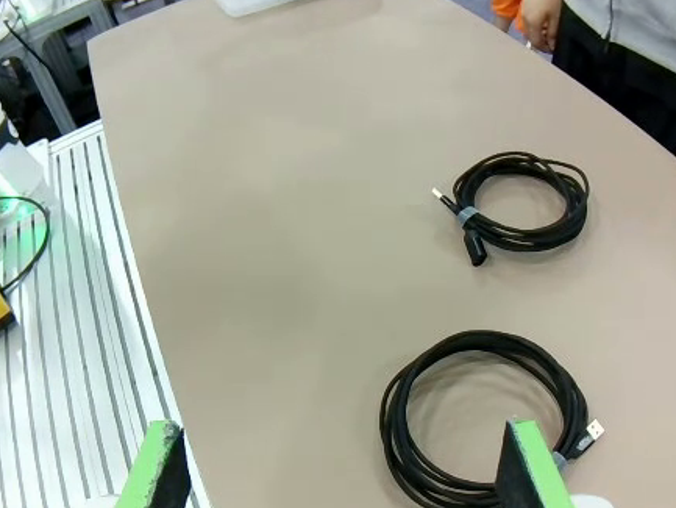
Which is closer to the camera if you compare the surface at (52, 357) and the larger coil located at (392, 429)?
The larger coil located at (392, 429)

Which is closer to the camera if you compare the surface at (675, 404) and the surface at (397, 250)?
The surface at (675, 404)

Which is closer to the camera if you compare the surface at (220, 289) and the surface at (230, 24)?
The surface at (220, 289)

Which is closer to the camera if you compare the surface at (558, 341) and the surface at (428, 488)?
The surface at (428, 488)

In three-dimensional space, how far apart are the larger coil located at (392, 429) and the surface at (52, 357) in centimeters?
51.9 centimetres

